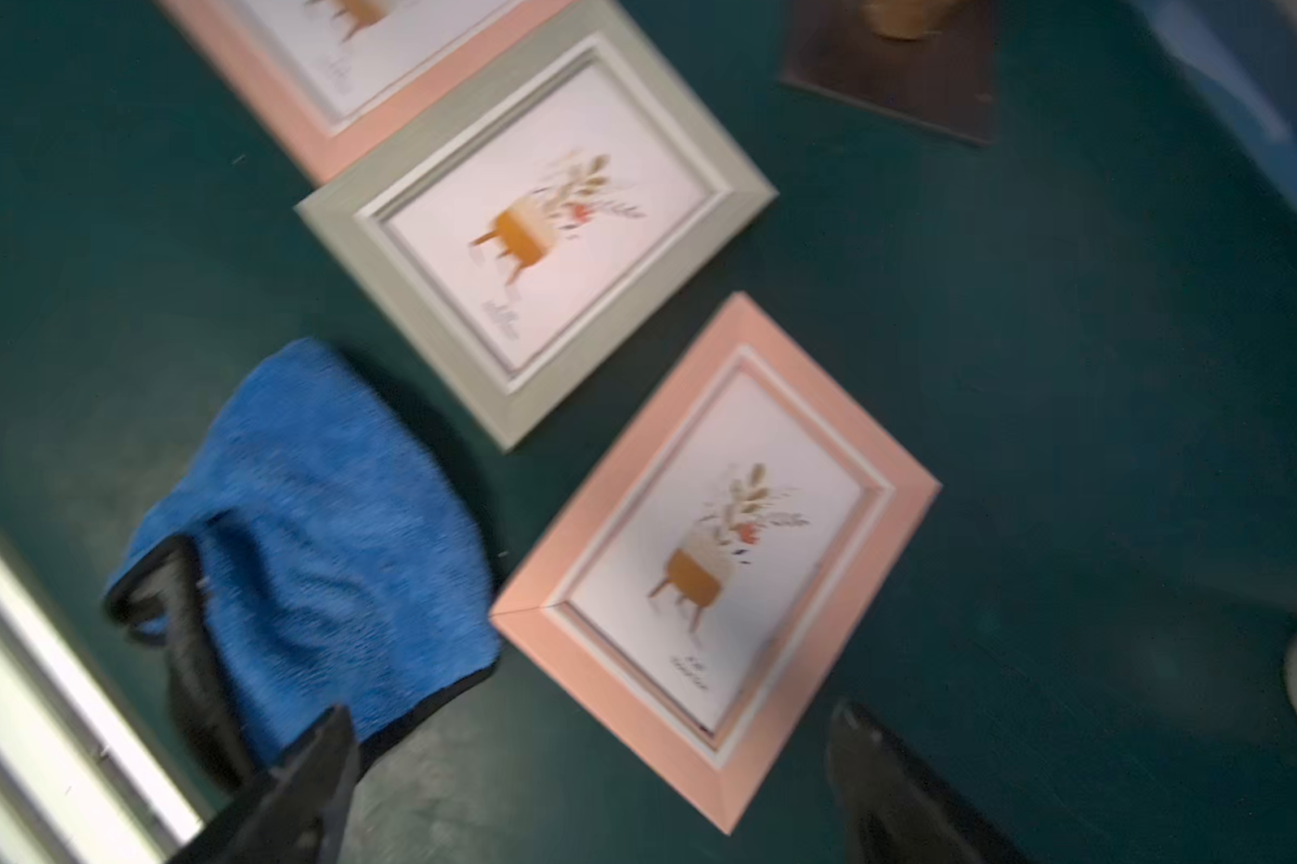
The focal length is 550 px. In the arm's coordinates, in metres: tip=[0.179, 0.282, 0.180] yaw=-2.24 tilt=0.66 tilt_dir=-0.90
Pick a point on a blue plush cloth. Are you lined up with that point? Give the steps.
Blue plush cloth: at (322, 515)
Going straight down, the gripper lands at: (520, 638)
Gap right in the picture ≈ -0.082 m
Gap up in the picture ≈ 0.050 m
Picture right, in the arm's axes = (cos(yaw), sin(yaw)) = (cos(-2.24), sin(-2.24)) = (-0.620, -0.784)
Picture up, in the arm's axes = (-sin(yaw), cos(yaw)) = (0.784, -0.620)
Move = gap right × picture right + gap up × picture up = -0.082 × (-0.620, -0.784) + 0.050 × (0.784, -0.620) = (0.090, 0.033) m
Goal = tip + move = (0.179, 0.282) + (0.090, 0.033) = (0.269, 0.315) m
Length of the move = √(0.090² + 0.033²) = 0.096 m
Lined up (within 0.02 m)? 0.096 ≥ 0.02, so no
